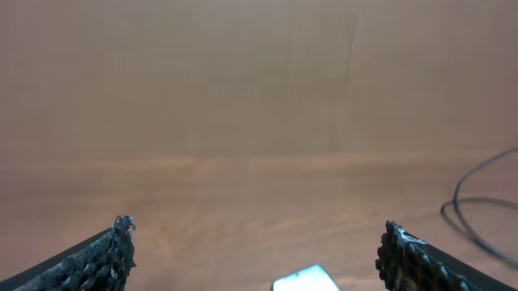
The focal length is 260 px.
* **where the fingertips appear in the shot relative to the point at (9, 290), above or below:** above
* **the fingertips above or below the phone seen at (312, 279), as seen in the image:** above
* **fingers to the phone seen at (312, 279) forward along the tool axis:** 15.7 cm
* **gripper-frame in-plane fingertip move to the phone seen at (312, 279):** 6.8 cm right and 23.1 cm down
